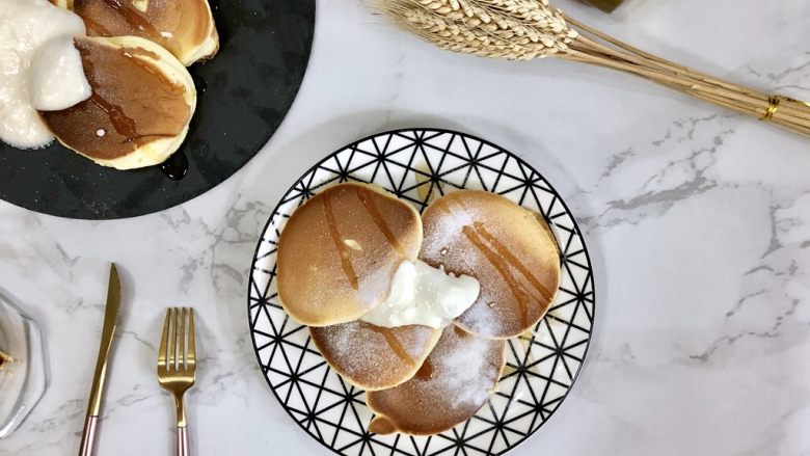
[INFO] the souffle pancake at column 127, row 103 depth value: 53.5 cm.
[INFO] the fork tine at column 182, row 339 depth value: 58.5 cm.
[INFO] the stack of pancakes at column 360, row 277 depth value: 53.8 cm.
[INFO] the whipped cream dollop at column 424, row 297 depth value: 53.6 cm.
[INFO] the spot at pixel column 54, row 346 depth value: 60.1 cm.
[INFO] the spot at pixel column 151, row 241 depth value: 59.0 cm.
